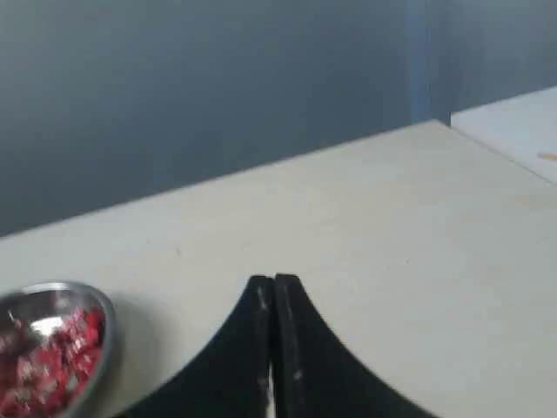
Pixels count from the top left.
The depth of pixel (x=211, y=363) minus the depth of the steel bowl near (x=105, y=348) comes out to -26.6 cm.
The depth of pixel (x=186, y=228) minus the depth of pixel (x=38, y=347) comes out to 14.9 cm.
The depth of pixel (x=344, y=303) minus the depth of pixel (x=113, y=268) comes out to -13.5 cm.
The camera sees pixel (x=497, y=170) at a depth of 51.1 cm.
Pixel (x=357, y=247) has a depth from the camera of 44.5 cm.
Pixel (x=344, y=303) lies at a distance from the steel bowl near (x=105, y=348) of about 20.0 cm.
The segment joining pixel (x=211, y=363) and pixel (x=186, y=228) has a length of 49.7 cm.
